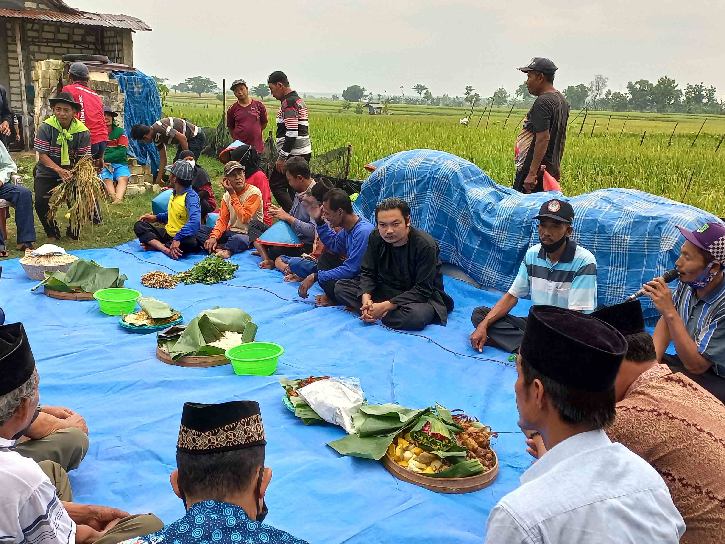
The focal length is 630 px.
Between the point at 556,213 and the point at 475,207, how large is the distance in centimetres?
163

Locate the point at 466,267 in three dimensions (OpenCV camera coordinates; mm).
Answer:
(959, -46, 5942)

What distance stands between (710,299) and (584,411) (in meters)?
2.30

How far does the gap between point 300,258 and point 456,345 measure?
2.07 m

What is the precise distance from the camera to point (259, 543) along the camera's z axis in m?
1.37

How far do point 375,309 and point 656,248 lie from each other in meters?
2.11

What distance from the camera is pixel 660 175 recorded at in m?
8.54

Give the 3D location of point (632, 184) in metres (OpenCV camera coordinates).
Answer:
(3.40, -1.10, 8.21)

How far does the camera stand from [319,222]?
19.7 feet

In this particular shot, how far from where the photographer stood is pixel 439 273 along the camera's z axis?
16.9 ft

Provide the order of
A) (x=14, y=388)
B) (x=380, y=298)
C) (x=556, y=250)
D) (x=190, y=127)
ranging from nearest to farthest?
(x=14, y=388) < (x=556, y=250) < (x=380, y=298) < (x=190, y=127)

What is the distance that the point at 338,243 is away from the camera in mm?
5554

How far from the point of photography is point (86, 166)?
23.4ft

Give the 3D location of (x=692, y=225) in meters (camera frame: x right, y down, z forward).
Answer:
(2.33, -0.33, 4.64)

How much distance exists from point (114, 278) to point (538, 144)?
4.07 m

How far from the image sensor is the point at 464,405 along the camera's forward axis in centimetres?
379

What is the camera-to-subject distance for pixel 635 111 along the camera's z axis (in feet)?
150

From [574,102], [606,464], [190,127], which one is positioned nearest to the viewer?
[606,464]

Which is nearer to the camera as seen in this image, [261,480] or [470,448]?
[261,480]

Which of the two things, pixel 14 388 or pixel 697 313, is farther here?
pixel 697 313

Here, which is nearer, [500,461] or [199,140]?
[500,461]

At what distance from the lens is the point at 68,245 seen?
706cm

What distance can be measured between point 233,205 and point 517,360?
5598mm
